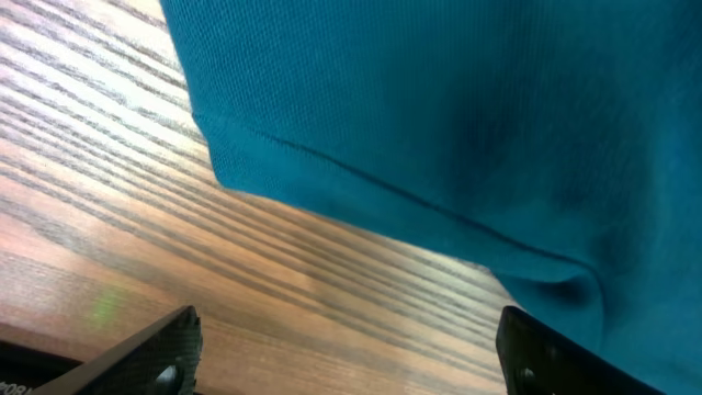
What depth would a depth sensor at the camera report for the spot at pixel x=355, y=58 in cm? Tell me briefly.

Looks like 10.1cm.

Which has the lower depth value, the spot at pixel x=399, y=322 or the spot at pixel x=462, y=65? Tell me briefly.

Should be the spot at pixel x=462, y=65.

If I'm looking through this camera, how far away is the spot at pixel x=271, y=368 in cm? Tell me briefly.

Roughly 20.7cm from the viewpoint.

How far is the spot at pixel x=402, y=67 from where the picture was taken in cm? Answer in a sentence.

It's roughly 10.2cm from the lens.

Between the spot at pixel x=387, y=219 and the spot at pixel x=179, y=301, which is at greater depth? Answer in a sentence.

It's the spot at pixel x=179, y=301.

